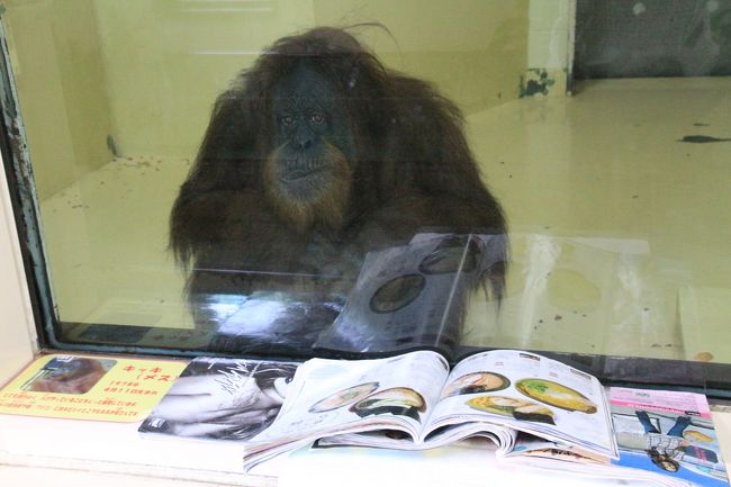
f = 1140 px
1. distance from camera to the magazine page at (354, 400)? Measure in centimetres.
135.6 cm.
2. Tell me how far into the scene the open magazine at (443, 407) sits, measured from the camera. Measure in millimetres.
1320 mm.
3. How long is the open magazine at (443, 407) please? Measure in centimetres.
37.9 cm.
